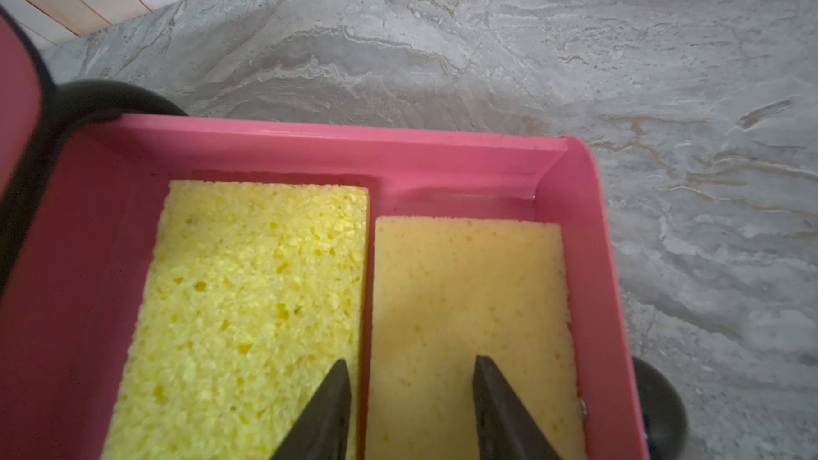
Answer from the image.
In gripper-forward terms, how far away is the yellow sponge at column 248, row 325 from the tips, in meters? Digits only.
0.012
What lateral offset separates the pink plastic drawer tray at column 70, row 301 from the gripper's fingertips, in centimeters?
left 11.6
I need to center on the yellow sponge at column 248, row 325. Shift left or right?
left
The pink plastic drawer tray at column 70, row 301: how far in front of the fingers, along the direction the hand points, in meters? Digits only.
0.013
